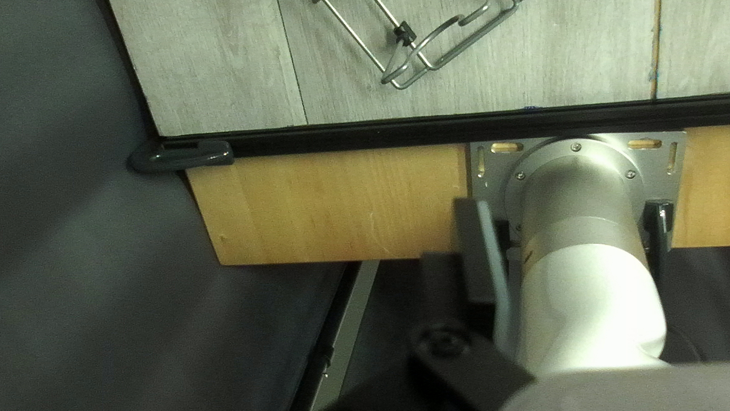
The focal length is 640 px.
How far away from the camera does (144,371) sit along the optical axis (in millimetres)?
578

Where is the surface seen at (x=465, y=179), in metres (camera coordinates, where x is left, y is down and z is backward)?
(-0.097, -0.025, -0.604)

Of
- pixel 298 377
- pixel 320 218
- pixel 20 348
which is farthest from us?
pixel 298 377

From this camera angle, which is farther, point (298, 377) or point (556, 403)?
point (298, 377)

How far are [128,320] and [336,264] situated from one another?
1.452 ft

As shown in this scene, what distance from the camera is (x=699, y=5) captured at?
1.589 ft

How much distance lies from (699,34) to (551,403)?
51.0 centimetres

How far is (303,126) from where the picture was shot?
0.61 meters

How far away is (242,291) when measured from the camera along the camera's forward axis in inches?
29.49

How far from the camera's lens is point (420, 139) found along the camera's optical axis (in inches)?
22.82

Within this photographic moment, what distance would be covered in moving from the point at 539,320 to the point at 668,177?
0.873 feet

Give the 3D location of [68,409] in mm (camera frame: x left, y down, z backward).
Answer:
(224, 155, -494)

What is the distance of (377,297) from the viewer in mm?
978

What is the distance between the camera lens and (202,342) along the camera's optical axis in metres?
0.66

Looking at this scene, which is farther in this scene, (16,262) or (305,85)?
(305,85)

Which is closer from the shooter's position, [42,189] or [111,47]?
[42,189]

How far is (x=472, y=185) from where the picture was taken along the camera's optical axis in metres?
0.60

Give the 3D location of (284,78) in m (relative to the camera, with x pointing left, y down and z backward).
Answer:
(0.072, -0.116, -0.593)

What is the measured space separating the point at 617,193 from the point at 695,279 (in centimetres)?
63.4

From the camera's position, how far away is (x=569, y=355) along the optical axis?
1.099 feet

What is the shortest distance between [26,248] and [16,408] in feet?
0.38

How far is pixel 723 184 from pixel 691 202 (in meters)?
0.03

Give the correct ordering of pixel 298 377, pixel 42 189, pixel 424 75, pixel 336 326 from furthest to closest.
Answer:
1. pixel 336 326
2. pixel 298 377
3. pixel 424 75
4. pixel 42 189
